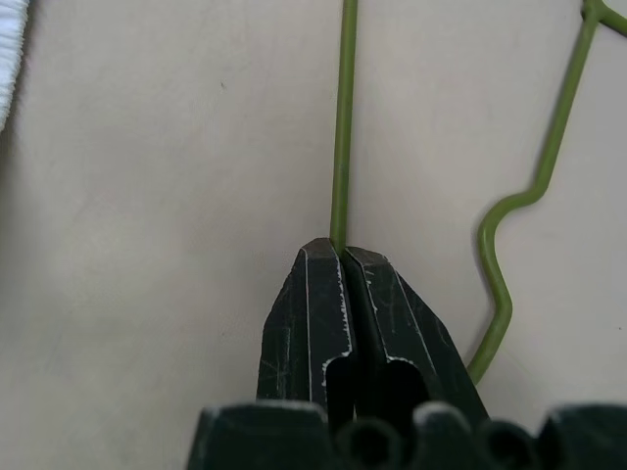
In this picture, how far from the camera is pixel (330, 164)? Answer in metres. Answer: approximately 0.109 meters
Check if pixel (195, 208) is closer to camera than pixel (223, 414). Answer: no
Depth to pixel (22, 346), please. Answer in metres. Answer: approximately 0.090 meters
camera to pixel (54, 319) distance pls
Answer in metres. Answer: approximately 0.092 meters
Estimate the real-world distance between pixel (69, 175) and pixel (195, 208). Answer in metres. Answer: approximately 0.033 meters
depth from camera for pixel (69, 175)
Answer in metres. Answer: approximately 0.097 meters
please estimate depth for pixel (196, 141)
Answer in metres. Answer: approximately 0.103 meters
